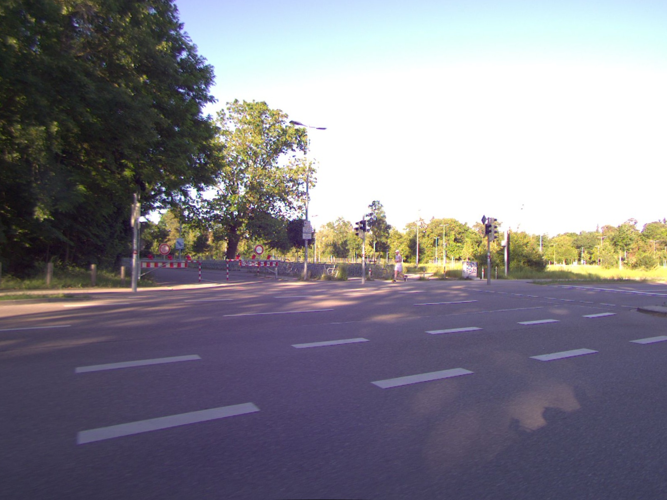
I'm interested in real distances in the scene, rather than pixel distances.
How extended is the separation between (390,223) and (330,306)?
27.0 m

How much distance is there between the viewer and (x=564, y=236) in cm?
7720

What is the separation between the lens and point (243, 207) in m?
59.2

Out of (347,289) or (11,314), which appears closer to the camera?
(11,314)

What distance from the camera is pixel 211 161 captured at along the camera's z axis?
25.7 m

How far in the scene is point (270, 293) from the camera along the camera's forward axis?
547 inches

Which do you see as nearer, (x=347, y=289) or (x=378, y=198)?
(x=347, y=289)

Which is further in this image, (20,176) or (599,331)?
(20,176)

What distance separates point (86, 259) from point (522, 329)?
19961 millimetres

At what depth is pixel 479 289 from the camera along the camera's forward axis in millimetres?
17731

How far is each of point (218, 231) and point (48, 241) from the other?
40.6 meters

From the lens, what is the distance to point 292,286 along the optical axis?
1688cm

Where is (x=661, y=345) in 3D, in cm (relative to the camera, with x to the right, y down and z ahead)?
(573, 160, 727)

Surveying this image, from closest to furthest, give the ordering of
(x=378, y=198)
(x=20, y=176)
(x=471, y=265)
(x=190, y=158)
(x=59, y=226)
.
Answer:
(x=20, y=176), (x=59, y=226), (x=190, y=158), (x=471, y=265), (x=378, y=198)

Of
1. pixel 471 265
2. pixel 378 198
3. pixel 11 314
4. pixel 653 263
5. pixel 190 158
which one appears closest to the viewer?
pixel 11 314

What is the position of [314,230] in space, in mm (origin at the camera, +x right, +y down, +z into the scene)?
(-1123, -1090, 23562)

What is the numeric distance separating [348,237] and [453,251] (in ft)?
61.6

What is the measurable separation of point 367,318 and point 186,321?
3884 millimetres

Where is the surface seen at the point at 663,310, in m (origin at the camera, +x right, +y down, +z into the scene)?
(9.14, 1.60, 11.53)

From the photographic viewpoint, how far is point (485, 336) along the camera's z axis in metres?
7.72

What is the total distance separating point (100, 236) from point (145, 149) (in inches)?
190

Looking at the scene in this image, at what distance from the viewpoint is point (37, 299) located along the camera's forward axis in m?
10.4

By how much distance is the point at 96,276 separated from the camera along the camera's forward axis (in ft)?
58.1
